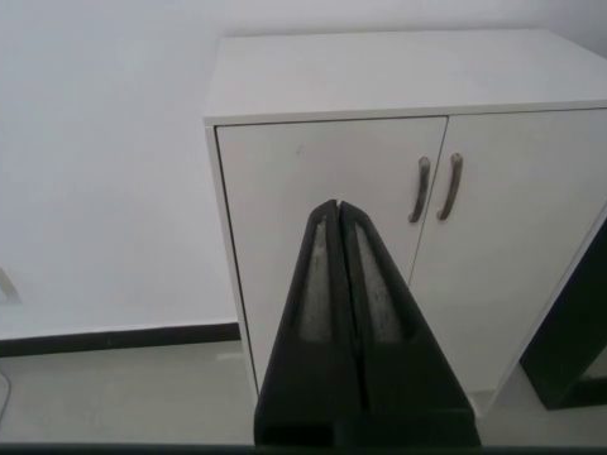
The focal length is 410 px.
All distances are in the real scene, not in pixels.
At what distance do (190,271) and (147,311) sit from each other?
0.161 metres

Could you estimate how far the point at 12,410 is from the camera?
0.857 meters

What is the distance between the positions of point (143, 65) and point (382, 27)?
13.07 inches

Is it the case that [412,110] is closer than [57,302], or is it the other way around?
[412,110]

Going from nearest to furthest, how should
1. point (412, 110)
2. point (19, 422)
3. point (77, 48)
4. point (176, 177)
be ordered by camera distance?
point (412, 110)
point (77, 48)
point (176, 177)
point (19, 422)

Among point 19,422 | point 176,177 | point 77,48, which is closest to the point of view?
point 77,48

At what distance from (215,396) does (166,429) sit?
0.367 feet

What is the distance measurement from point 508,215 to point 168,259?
1.947 ft

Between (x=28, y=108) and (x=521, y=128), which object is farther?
(x=28, y=108)

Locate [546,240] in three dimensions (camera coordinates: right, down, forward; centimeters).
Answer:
(29.9, 1.6, 51.0)

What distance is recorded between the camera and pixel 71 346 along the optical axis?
93.3 centimetres

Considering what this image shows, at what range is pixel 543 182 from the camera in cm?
45.1

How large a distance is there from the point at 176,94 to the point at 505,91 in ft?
1.400

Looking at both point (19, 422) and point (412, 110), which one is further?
point (19, 422)

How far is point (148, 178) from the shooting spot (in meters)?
0.681

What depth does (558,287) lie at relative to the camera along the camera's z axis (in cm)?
56.4

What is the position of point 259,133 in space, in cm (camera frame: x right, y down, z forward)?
(-3.9, -8.5, 37.6)

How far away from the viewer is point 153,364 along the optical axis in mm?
926

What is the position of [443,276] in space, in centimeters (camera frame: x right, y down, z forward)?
(18.0, 6.3, 53.9)

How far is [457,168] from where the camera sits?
425 millimetres

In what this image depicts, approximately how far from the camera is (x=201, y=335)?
37.47 inches

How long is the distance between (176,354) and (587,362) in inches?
31.81

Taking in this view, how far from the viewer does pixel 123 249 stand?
0.774 metres
